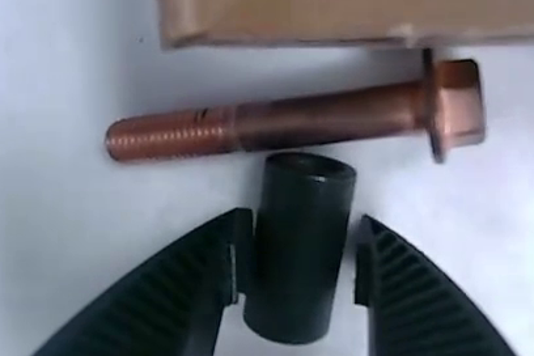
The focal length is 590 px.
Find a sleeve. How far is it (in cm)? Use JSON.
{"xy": [301, 265], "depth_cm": 11.4}
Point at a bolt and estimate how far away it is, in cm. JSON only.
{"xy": [291, 119], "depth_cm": 10.8}
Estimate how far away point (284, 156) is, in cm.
11.5
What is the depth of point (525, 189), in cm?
10.8
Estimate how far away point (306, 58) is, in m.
0.111
